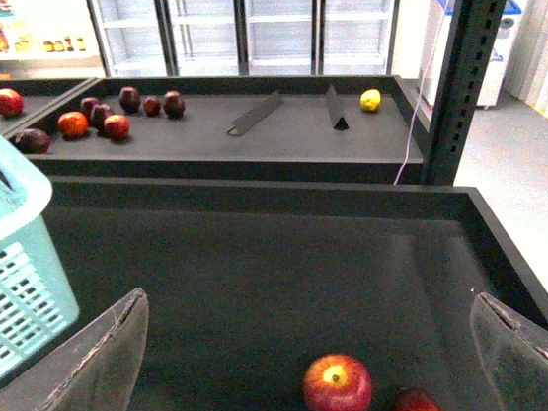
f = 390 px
Work out how far the spot at pixel [89, 90] is from the camera's viewpoint. No need to be exact.
about 5 feet

At what distance from the camera does the spot at pixel [165, 91] appear? No need to be exact.
about 5 feet

How far away from the viewer does the spot at pixel [184, 113] sit? No need to be exact.
about 5 feet

What's the distance to the spot at pixel [2, 95] from the camera position? No need to be exact.
about 4 feet

Camera-wise, the spot at pixel [341, 397] or the spot at pixel [478, 323], which is closer?
the spot at pixel [478, 323]

Estimate the distance that separates the spot at pixel [184, 113] and the spot at pixel [43, 313]. No need to be exact.
about 4 feet

